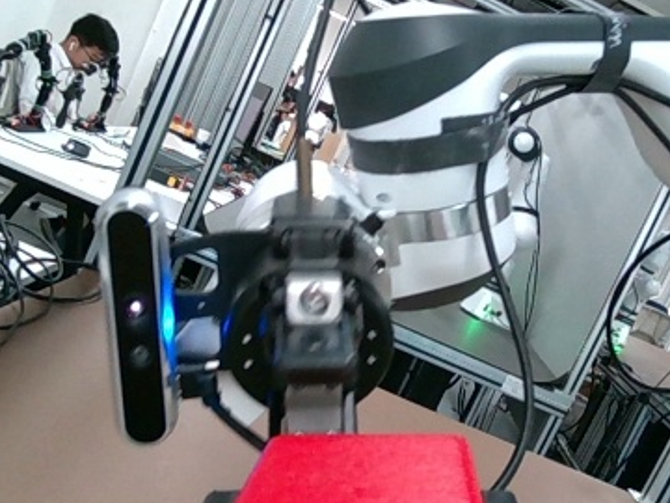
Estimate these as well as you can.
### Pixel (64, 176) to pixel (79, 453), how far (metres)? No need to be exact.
Looks like 1.35 metres.

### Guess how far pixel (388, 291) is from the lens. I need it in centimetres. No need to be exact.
About 35 centimetres from the camera.

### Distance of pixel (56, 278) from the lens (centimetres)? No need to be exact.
122 centimetres, roughly.

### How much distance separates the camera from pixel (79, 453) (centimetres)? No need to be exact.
That's 78 centimetres.

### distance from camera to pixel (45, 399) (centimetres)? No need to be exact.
Around 86 centimetres.

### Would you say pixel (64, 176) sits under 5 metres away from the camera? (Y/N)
Y

